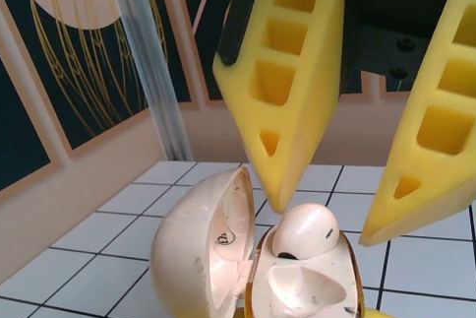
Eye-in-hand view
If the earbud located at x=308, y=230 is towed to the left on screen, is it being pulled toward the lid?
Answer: Yes
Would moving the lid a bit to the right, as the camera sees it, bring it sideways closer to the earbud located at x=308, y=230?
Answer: Yes
